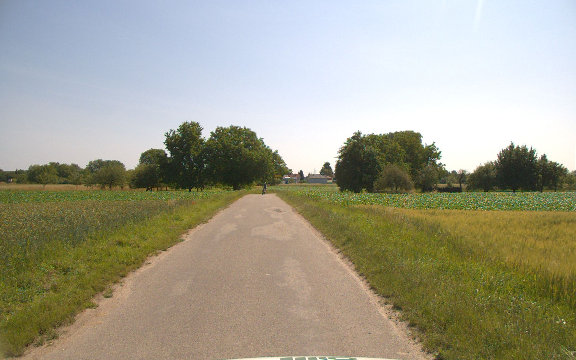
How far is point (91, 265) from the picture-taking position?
8.61 meters

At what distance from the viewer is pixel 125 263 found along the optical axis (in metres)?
8.50

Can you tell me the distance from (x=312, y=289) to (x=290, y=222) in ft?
35.4

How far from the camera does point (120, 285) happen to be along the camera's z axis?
24.2ft

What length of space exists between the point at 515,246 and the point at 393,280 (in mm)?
3778

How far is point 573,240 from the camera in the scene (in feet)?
41.6

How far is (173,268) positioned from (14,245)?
2.81 m

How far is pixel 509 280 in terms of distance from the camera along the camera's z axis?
613 centimetres

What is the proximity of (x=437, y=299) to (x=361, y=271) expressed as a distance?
7.94ft

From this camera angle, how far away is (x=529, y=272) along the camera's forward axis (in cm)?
618

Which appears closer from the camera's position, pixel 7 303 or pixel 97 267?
pixel 7 303

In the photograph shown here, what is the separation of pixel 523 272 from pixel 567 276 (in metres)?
0.61

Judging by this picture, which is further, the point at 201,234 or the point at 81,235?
the point at 201,234

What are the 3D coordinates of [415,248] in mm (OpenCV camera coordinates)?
(2319, 1286, 9184)

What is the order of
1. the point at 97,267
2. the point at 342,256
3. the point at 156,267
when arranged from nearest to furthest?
the point at 97,267 < the point at 156,267 < the point at 342,256

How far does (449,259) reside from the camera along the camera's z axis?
7.66 metres

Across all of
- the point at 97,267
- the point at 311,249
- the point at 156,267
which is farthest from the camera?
the point at 311,249

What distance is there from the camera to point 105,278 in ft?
24.6

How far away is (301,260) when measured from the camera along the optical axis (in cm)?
930

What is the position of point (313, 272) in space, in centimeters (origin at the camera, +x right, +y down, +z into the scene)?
(35, 154, 817)

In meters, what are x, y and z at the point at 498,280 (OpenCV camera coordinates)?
(2.61, 1.25, 6.15)

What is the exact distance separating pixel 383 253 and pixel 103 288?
4.66m
